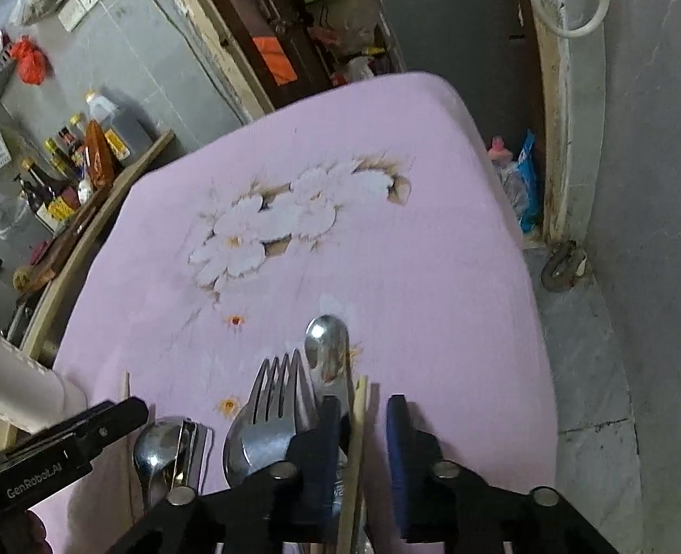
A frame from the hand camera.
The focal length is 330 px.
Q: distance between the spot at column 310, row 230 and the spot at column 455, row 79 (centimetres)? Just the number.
100
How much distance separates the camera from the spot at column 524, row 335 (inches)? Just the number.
5
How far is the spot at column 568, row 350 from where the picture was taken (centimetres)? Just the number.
74
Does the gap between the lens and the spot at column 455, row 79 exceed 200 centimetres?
No.
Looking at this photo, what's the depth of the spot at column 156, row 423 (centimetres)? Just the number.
16
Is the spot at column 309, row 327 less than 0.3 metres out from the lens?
Yes.
